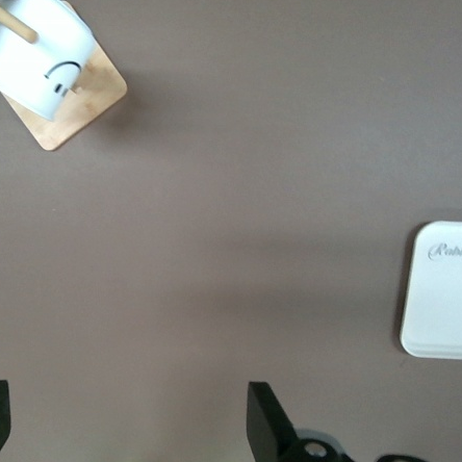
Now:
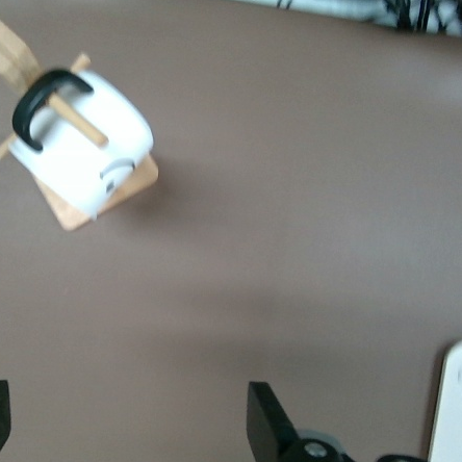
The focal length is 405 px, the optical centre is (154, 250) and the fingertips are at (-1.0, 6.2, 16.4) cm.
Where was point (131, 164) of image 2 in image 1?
[74, 63]
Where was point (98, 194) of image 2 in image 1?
[48, 94]
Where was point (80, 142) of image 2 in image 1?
[19, 44]
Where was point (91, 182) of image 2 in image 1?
[38, 83]
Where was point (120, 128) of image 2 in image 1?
[56, 28]
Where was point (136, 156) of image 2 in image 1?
[80, 56]
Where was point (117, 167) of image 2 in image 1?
[59, 66]
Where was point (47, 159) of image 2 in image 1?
out of view
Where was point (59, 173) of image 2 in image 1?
[10, 78]
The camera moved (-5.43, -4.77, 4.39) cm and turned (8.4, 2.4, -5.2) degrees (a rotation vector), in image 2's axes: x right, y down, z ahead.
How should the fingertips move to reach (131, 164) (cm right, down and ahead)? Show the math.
Match in image 1: (74, 63)
Lens distortion: small
Corrected for the turn = (74, 63) rotated by (-8.4, -2.4, 5.2) degrees = (75, 123)
Parallax in x = 75 - 131 = -56 px
Pixels from centre = 75 - 154 = -79 px
Depth = (focal length * move right - pixels from centre * move ahead) / parallax = (405 * (-5.43) - (-79) * 4.39) / (-56) = (-2199.15 - (-346.81)) / (-56) = -1852.34 / (-56) = 33.1 cm
Right of the camera = (x - centre x) * depth / focal length = (131 - 154) * 33.1 / 405 = -1.9 cm
Down from the camera = (y - centre y) * depth / focal length = (164 - 250) * 33.1 / 405 = -7.0 cm
From the fingertips = (right, down, depth) - fingertips = (-1.9, -7.0, 33.1) - (-1.0, 6.2, 16.4) = (-0.9, -13.2, 16.7) cm
Between the fingers? no
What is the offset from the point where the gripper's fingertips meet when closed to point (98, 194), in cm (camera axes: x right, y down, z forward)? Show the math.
Match in image 1: (48, 94)
Lens distortion: small
Corrected for the turn = (48, 94) rotated by (-8.4, -2.4, 5.2) degrees = (46, 148)
Parallax in x = 46 - 98 = -52 px
Pixels from centre = 46 - 154 = -108 px
Depth = (focal length * move right - pixels from centre * move ahead) / parallax = (405 * (-5.43) - (-108) * 4.39) / (-52) = (-2199.15 - (-474.12)) / (-52) = -1725.03 / (-52) = 33.2 cm
Right of the camera = (x - centre x) * depth / focal length = (98 - 154) * 33.2 / 405 = -4.6 cm
Down from the camera = (y - centre y) * depth / focal length = (194 - 250) * 33.2 / 405 = -4.6 cm
From the fingertips = (right, down, depth) - fingertips = (-4.6, -4.6, 33.2) - (-1.0, 6.2, 16.4) = (-3.6, -10.8, 16.8) cm
Between the fingers? no
